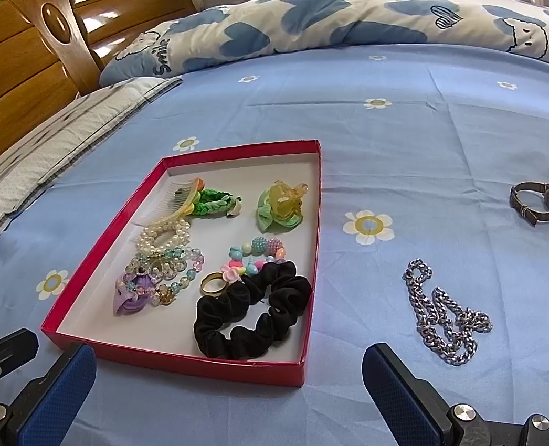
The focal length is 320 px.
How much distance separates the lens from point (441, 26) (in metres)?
0.68

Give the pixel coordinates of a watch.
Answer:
(535, 201)

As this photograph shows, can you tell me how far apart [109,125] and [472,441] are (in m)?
0.80

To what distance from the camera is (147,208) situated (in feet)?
1.22

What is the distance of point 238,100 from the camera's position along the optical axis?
0.61 meters

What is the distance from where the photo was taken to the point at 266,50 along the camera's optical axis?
2.829 feet

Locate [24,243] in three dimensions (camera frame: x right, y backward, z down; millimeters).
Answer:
(-365, -372, 22)

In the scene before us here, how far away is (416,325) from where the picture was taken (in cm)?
19.7

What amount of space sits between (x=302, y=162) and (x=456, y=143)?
20.8 cm

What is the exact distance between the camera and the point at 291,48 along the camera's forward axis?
0.85 meters

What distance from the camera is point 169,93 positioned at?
2.617ft

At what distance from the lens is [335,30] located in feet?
2.58

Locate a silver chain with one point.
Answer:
(443, 316)

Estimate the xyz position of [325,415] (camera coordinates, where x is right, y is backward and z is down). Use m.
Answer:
(0.032, -0.159, 0.107)

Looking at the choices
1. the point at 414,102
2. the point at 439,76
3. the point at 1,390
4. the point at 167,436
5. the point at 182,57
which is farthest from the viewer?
the point at 182,57

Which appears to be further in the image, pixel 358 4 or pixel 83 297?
pixel 358 4

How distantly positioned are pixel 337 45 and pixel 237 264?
2.716 feet

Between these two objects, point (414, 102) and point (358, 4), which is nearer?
point (414, 102)

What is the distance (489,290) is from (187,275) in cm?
25.1
